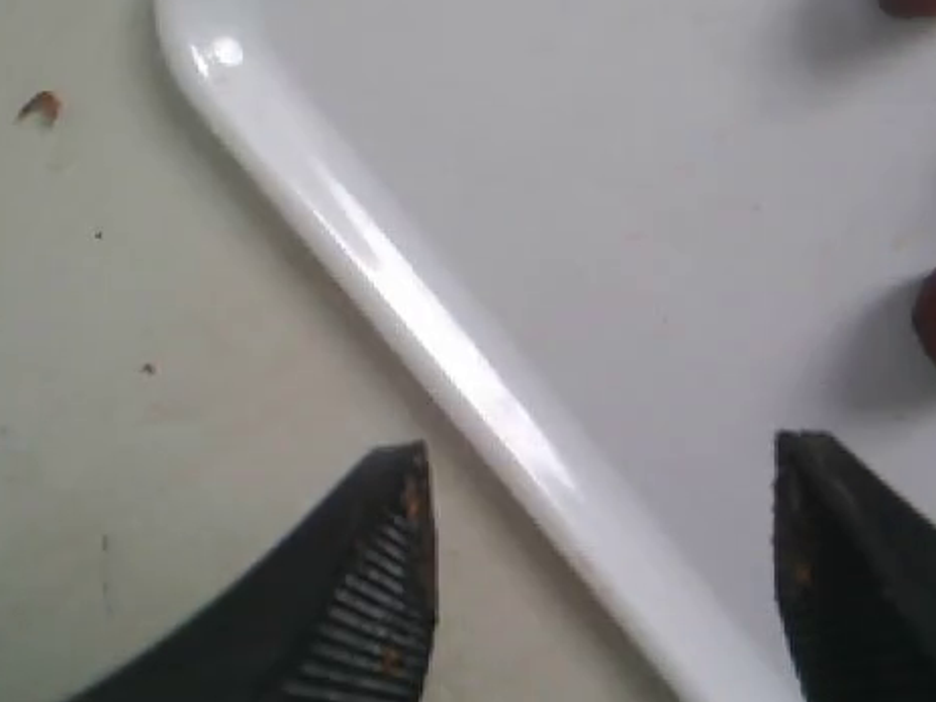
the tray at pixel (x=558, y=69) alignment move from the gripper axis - 0.007 m to the left and 0.033 m up.
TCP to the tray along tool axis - 0.108 m.
